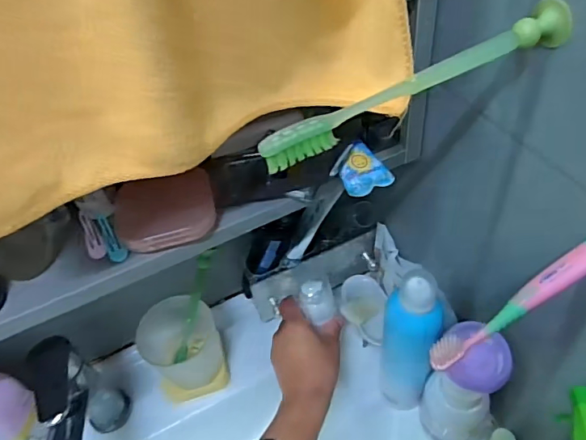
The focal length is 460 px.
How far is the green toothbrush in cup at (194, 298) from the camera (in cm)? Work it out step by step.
Opposite edges: (207, 250), (178, 362)
True size ≈ 13.9 cm
Apparent size = √((207 - 178)² + (362 - 250)²) = 116 px
Distance from the camera = focal length · true size / apparent size = 460 · 13.9 / 116 = 55.1 cm
